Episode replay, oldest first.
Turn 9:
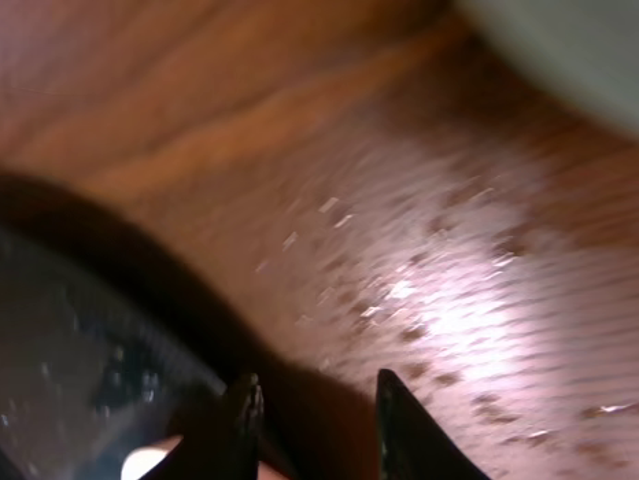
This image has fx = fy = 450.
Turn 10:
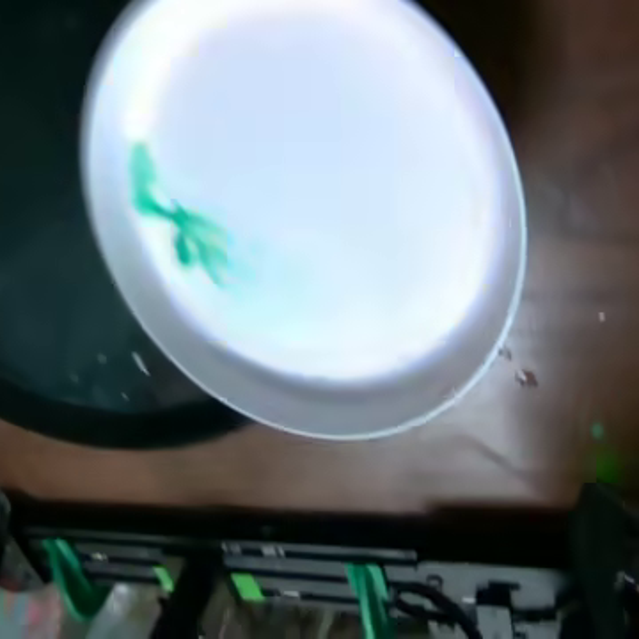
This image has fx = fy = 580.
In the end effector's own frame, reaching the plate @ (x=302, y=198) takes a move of 0.3 inches to the right, 0.6 inches up and 6.6 inches forward.
